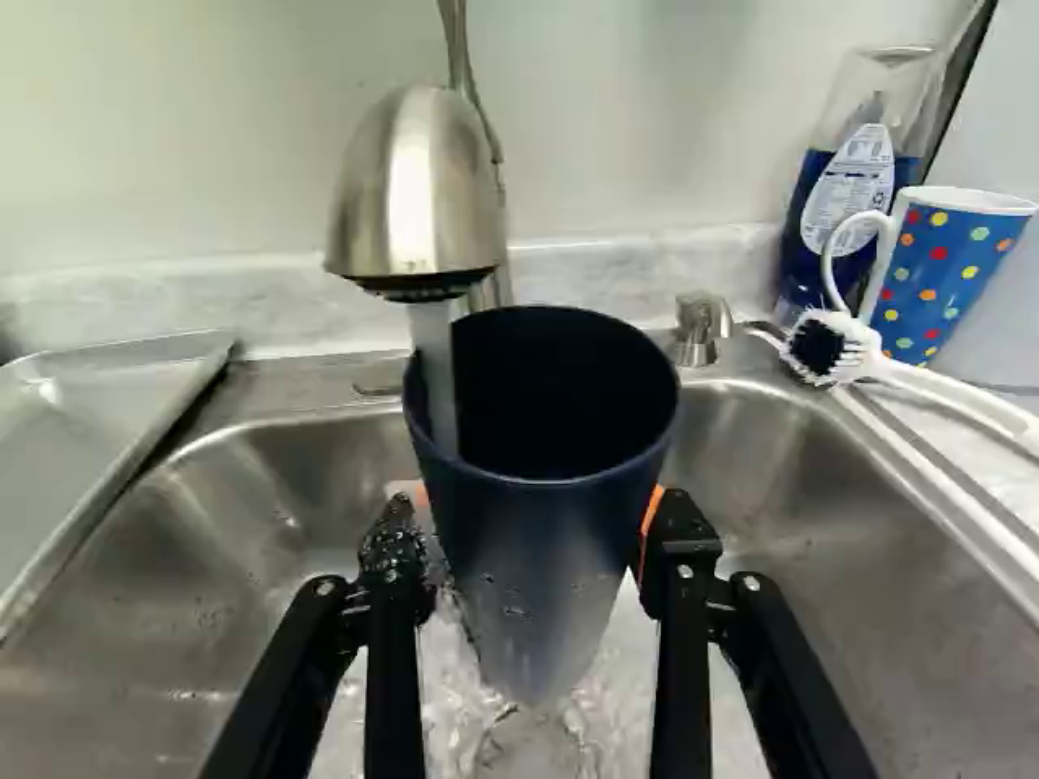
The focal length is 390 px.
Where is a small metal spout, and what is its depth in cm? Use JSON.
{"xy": [698, 330], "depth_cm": 35.9}
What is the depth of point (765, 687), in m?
0.100
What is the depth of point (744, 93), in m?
0.352
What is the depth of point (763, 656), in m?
0.101
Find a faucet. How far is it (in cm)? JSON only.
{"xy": [414, 195], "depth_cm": 10.0}
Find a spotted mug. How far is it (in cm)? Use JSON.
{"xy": [945, 276], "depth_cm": 28.7}
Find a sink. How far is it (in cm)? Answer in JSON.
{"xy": [278, 505], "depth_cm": 35.1}
